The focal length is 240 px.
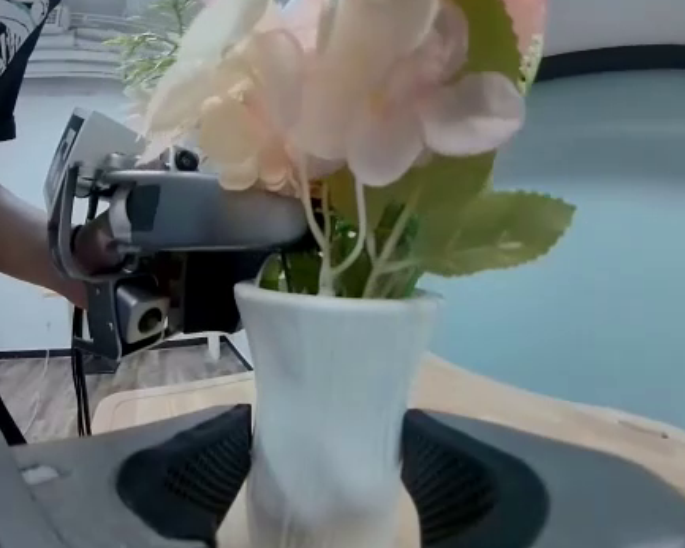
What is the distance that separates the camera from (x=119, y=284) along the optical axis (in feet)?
0.339

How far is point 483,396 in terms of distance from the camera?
1.453 ft

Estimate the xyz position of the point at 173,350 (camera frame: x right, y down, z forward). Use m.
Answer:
(-1.731, 0.772, 2.029)

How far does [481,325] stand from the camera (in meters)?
0.871

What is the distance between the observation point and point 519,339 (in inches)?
29.73

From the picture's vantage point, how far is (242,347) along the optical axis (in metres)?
2.024

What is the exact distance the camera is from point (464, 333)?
3.024 feet

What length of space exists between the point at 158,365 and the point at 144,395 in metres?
1.990

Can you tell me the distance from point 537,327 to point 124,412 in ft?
3.709

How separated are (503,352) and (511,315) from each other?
5.58 inches

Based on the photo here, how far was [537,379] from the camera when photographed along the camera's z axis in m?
0.691

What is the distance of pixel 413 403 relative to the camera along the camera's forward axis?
424 mm

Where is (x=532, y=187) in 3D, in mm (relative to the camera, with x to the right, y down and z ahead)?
(681, -315, 730)

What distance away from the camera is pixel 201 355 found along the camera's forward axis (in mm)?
2049

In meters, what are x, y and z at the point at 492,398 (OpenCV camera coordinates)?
(0.327, 0.258, 0.434)

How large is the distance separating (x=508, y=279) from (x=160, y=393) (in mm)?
1070

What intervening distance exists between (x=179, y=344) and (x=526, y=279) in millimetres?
2925
